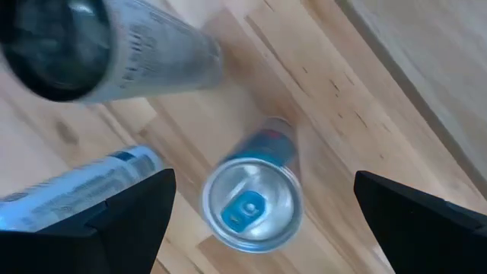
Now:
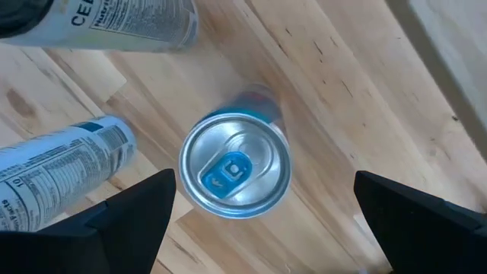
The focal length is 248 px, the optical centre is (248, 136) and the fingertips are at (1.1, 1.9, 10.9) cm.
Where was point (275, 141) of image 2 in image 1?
[287, 183]
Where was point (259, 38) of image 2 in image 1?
[278, 76]
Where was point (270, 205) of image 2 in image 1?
[284, 240]
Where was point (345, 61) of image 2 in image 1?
[359, 95]
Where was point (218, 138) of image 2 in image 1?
[237, 178]
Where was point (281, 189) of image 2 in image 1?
[294, 225]
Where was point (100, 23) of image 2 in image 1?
[142, 82]
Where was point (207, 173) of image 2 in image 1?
[226, 209]
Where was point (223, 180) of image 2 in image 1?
[240, 216]
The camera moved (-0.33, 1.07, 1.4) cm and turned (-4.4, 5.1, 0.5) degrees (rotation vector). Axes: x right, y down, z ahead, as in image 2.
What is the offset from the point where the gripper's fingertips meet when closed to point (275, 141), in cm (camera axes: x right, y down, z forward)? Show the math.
In image 1: (287, 183)
Lens distortion: small
With the camera's turn undone = (287, 183) rotated by (4.4, -5.1, -0.5) degrees = (265, 163)
Disparity in y = 163 − 141 = 22 px
Pixels from centre = 163 − 136 = 27 px
Depth = (focal length × move down − pixels from centre × move ahead) / disparity = (248 × 1.07 − 27 × 1.4) / 22 = (265.36 − 37.8) / 22 = 227.56 / 22 = 10.3 cm
Right of the camera = (x − centre x) × depth / focal length = (275 − 248) × 10.3 / 248 = 1.1 cm
Down from the camera = (y − centre y) × depth / focal length = (141 − 136) × 10.3 / 248 = 0.2 cm
Offset = (right, down, depth) − fingertips = (1.1, 0.2, 10.3) − (1.1, 1.9, 10.9) = (0.0, -1.7, -0.6) cm
If I closed now, would that point be between the fingertips? maybe
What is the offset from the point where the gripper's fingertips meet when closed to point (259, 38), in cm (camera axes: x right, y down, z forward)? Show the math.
In image 1: (278, 76)
Lens distortion: small
With the camera's turn undone = (278, 76) rotated by (4.4, -5.1, -0.5) degrees = (256, 56)
Disparity in y = 56 − 38 = 18 px
Pixels from centre = 56 − 136 = -80 px
Depth = (focal length × move down − pixels from centre × move ahead) / disparity = (248 × 1.07 − (-80) × 1.4) / 18 = (265.36 − (-112)) / 18 = 377.36 / 18 = 21.0 cm
Right of the camera ≈ 1.0 cm
Down from the camera ≈ -8.4 cm
Offset = (right, down, depth) − fingertips = (1.0, -8.4, 21.0) − (1.1, 1.9, 10.9) = (-0.1, -10.3, 10.1) cm
If I closed now, would that point be between the fingertips? no
